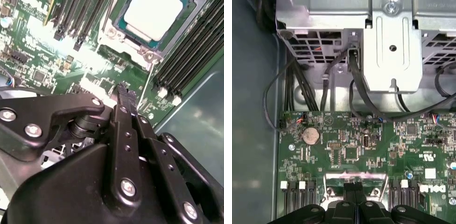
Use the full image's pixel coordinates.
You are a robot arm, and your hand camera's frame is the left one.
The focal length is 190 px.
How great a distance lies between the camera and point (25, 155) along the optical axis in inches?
2.60

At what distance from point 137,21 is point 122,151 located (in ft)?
0.46

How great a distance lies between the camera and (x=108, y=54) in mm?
201

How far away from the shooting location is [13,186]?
0.197ft

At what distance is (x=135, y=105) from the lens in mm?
145

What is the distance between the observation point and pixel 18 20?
0.598 feet

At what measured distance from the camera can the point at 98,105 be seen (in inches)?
4.52

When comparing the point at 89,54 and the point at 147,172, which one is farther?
the point at 89,54

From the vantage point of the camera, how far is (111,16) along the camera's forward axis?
0.18 metres

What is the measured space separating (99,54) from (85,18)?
0.125ft

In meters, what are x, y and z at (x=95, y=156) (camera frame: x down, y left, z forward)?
(0.019, 0.007, 0.079)

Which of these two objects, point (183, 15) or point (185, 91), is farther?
point (185, 91)

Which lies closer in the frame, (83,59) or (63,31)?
(63,31)

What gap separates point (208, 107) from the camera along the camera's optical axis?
0.619 ft

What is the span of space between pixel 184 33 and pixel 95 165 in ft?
0.56

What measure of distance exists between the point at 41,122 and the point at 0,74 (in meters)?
0.19

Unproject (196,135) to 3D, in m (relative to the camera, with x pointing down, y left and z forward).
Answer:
(0.023, -0.084, 0.187)
